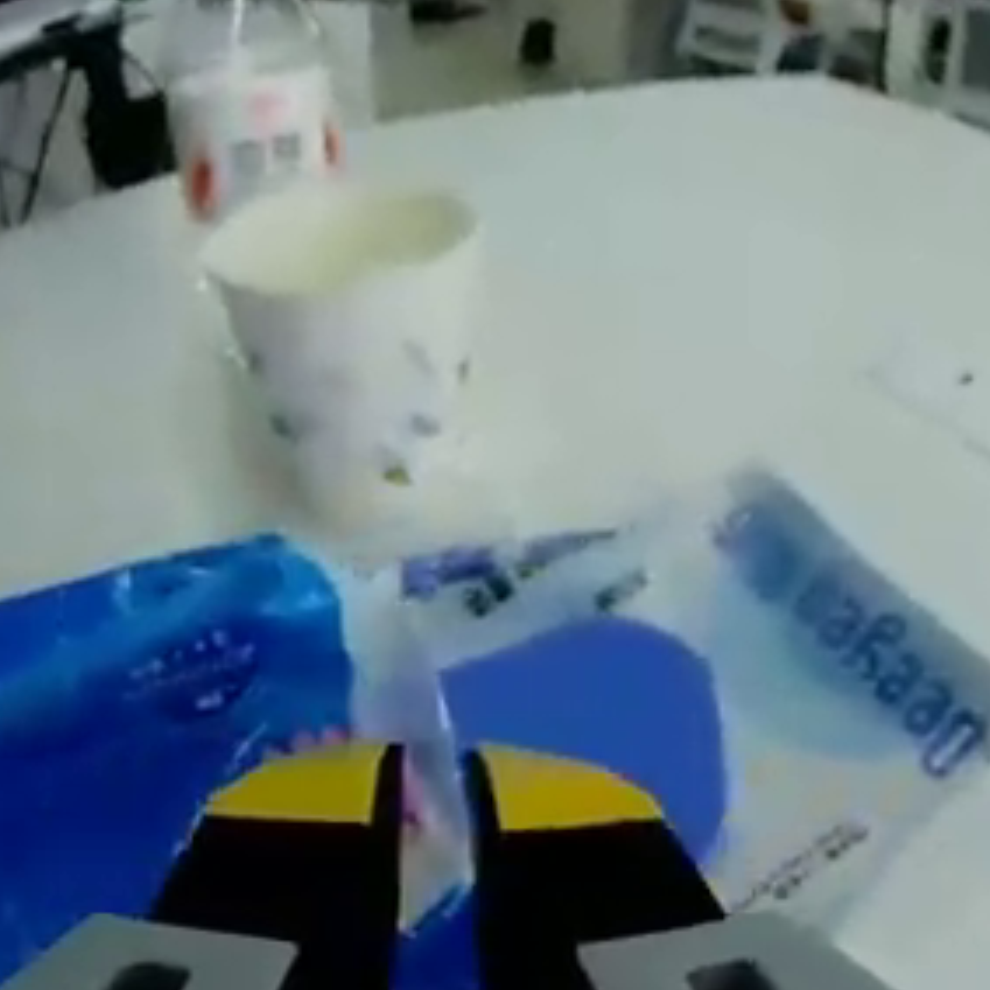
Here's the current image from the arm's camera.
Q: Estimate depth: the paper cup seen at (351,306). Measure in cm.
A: 15.7
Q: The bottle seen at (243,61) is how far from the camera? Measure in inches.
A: 8.1
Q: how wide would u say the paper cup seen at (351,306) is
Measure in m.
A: 0.057
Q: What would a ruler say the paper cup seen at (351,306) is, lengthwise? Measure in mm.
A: 89
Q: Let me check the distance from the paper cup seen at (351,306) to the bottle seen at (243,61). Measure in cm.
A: 10.9
